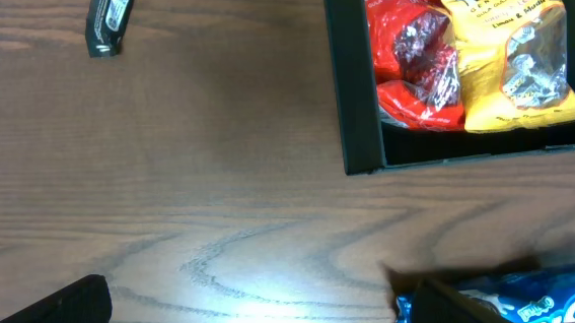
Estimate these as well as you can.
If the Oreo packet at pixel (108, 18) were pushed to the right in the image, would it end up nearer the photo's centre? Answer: Yes
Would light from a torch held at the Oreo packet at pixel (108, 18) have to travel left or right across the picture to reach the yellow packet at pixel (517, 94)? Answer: Right
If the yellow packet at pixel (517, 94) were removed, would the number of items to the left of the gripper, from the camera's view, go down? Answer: No
